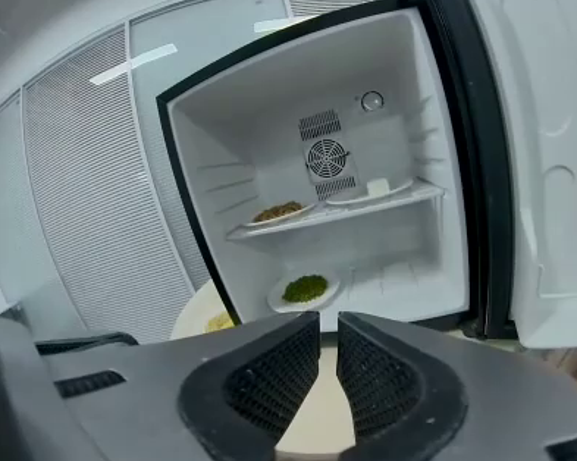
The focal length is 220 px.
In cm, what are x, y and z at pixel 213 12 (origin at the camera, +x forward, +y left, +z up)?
(107.9, 57.4, 142.5)

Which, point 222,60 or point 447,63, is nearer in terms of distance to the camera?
point 447,63

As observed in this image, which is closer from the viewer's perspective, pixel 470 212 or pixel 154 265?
pixel 470 212

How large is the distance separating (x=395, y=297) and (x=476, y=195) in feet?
0.745

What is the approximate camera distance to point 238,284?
40.2 centimetres

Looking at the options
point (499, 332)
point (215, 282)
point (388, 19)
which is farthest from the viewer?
point (215, 282)

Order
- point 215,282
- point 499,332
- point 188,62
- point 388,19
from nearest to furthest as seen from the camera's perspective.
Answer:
1. point 388,19
2. point 499,332
3. point 215,282
4. point 188,62

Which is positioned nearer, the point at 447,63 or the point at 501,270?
the point at 447,63

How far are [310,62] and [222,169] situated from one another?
0.247m

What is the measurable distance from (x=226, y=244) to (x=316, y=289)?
0.192 m

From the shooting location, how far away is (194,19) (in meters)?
1.085

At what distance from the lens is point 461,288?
0.257 meters

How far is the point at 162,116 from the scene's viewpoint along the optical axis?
31.8 centimetres

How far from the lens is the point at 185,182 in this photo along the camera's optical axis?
13.33 inches

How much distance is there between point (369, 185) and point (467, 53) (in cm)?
23.3

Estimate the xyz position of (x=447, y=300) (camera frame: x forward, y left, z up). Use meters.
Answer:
(0.287, -0.241, -0.116)

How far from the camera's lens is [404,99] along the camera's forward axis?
0.306 m

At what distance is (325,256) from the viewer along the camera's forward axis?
522mm

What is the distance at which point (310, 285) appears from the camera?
45.7cm

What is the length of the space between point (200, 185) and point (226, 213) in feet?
0.238

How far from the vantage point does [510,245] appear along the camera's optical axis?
6.46 inches

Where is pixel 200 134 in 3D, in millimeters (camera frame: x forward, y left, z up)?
(366, 160, 165)

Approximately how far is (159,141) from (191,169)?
3.948 feet
